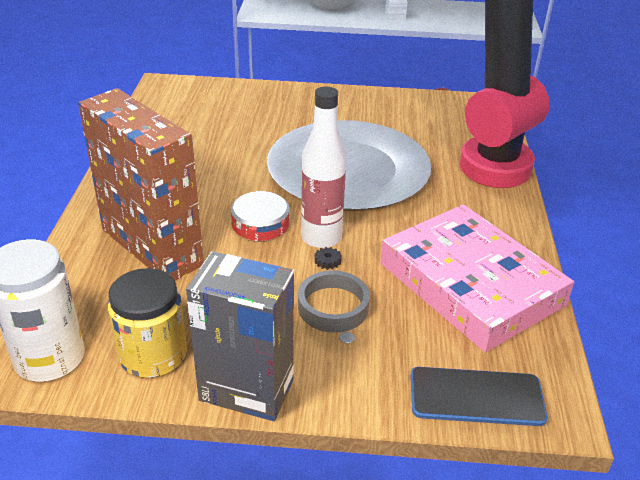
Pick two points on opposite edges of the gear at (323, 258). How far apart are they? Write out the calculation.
Physical size ~ 3.7 cm
Endpoints: (314, 258), (341, 258)
Size in the image = 341 - 314 = 27 px
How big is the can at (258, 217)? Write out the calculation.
Physical size ~ 8.2 cm
Endpoints: (231, 217), (288, 217)
Size in the image = 288 - 231 = 57 px
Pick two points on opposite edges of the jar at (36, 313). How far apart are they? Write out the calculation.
Physical size ~ 16.4 cm
Endpoints: (19, 241), (52, 379)
Size in the image = sqrt((52 - 19)**2 + (379 - 241)**2) = 142 px
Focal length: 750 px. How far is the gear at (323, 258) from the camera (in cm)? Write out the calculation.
Distance from the camera = focal length * physical size / size in the image = 750 * 3.7 / 27 = 102.8 cm
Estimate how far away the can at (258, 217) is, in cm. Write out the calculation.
Distance from the camera = focal length * physical size / size in the image = 750 * 8.2 / 57 = 107.9 cm
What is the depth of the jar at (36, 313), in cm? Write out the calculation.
Distance from the camera = focal length * physical size / size in the image = 750 * 16.4 / 142 = 86.6 cm
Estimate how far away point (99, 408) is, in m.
0.841
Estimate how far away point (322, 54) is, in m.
3.576
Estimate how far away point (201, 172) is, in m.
1.221
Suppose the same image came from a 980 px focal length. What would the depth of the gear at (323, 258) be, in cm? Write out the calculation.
Distance from the camera = focal length * physical size / size in the image = 980 * 3.7 / 27 = 134.3 cm
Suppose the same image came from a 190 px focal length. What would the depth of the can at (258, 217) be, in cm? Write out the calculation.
Distance from the camera = focal length * physical size / size in the image = 190 * 8.2 / 57 = 27.3 cm
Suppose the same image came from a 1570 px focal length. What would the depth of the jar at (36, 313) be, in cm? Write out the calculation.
Distance from the camera = focal length * physical size / size in the image = 1570 * 16.4 / 142 = 181.3 cm
